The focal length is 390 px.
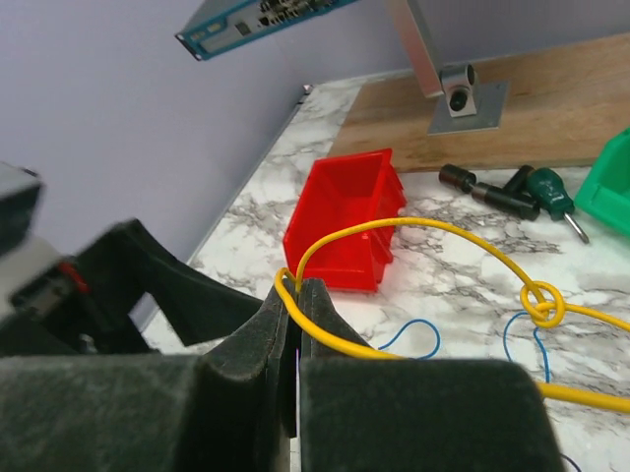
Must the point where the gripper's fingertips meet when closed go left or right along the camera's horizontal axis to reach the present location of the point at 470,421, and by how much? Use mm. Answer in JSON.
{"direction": "right", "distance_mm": 18}

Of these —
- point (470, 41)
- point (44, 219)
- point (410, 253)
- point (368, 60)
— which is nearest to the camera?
point (410, 253)

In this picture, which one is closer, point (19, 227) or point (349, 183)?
point (19, 227)

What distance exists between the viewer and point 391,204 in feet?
1.642

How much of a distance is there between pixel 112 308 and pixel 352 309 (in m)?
0.302

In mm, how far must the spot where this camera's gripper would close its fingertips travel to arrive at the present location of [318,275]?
331

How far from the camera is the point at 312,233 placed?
529mm

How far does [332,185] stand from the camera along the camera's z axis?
0.570m

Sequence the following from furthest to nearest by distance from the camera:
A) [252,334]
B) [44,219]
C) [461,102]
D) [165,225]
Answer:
[165,225] → [44,219] → [461,102] → [252,334]

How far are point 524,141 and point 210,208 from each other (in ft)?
1.853

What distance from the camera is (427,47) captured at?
1.616ft

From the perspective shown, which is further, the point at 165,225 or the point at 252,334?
the point at 165,225

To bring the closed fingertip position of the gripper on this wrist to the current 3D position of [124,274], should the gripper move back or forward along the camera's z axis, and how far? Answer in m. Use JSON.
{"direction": "forward", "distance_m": 0.097}

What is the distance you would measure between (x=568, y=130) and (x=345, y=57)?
0.474m

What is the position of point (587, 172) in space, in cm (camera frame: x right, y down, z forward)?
(30.2, -7.4, 42.8)

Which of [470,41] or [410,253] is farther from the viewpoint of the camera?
[470,41]

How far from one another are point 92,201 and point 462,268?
1.842 ft

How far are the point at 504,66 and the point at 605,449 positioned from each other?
511 mm

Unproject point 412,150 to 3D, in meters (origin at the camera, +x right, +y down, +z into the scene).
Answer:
(0.140, -0.128, 0.566)

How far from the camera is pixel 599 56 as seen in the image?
0.499 m

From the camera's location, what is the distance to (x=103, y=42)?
1.942 ft

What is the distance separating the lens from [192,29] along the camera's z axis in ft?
1.531

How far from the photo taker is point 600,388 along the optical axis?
0.314 m

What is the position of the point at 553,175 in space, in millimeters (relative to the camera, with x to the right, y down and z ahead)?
(255, -68, 413)

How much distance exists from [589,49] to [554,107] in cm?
11.2

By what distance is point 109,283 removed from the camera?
230mm

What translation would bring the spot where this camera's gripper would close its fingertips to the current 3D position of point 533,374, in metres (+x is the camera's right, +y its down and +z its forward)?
(0.200, 0.103, 0.195)
